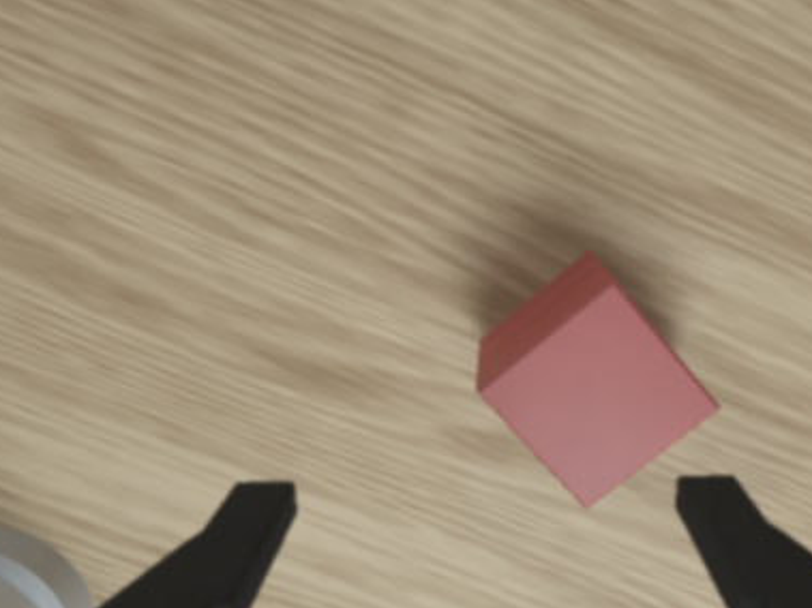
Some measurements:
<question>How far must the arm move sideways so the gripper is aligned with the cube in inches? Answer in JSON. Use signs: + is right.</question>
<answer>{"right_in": 1.4}</answer>
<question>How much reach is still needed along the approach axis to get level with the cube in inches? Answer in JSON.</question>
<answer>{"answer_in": 4.5}</answer>
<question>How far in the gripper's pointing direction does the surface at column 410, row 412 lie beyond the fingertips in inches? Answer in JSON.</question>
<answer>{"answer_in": 7.0}</answer>
